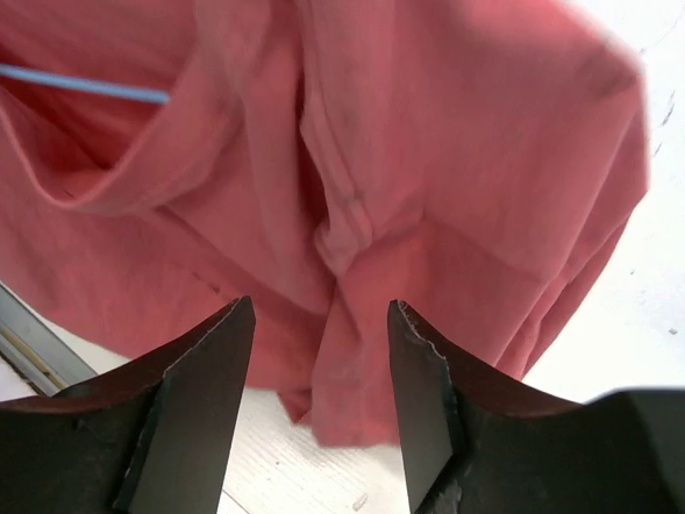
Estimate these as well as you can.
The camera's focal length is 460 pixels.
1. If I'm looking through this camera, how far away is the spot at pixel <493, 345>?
210 mm
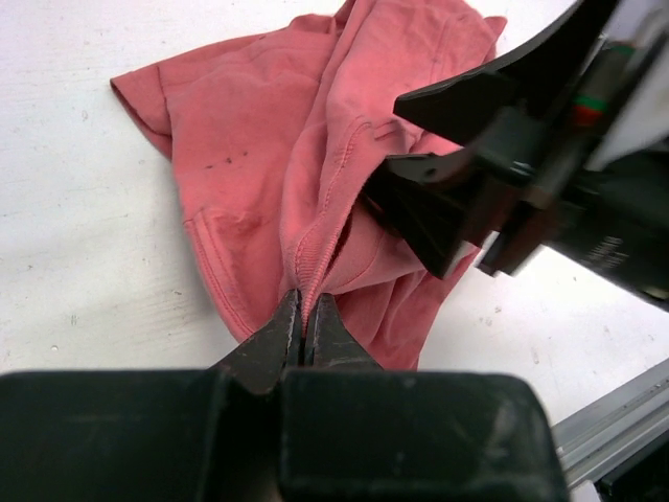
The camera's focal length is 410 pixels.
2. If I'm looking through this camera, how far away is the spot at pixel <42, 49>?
308 mm
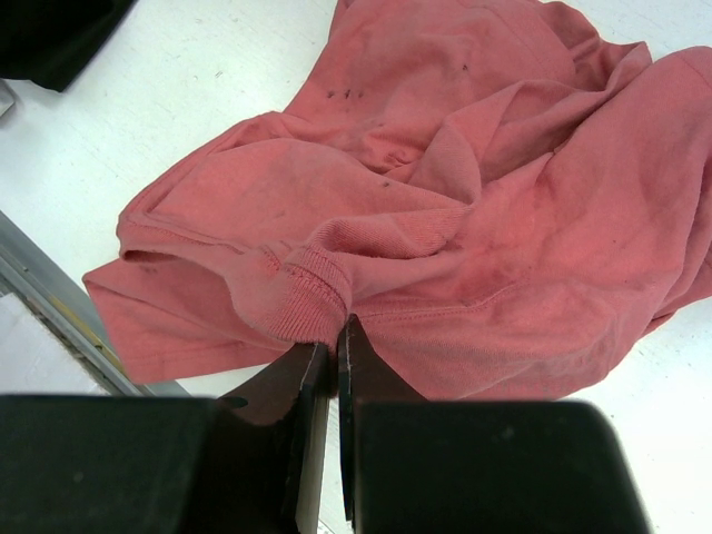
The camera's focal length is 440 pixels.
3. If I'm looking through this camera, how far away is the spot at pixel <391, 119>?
254 mm
